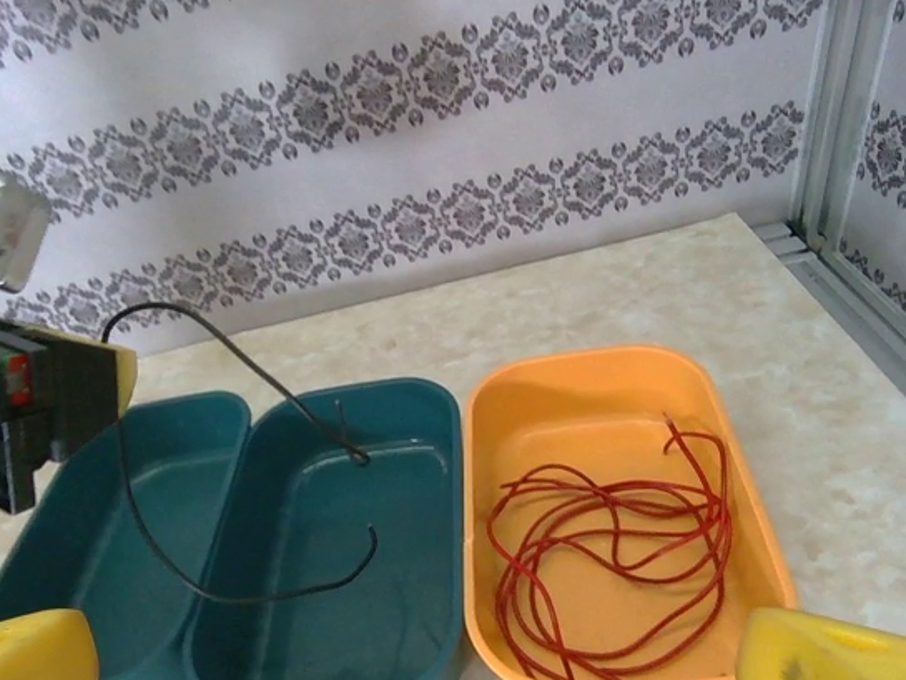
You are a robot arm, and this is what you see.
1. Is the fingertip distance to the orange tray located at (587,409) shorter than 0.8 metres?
Yep
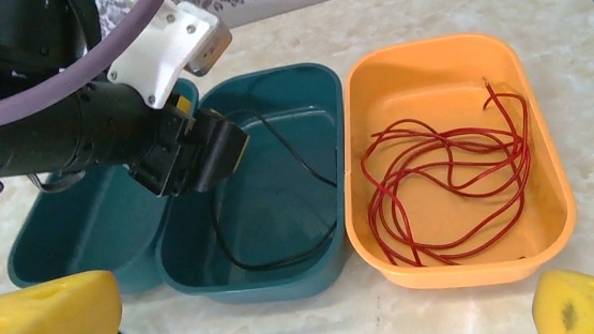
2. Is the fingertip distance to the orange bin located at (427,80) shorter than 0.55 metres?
Yep
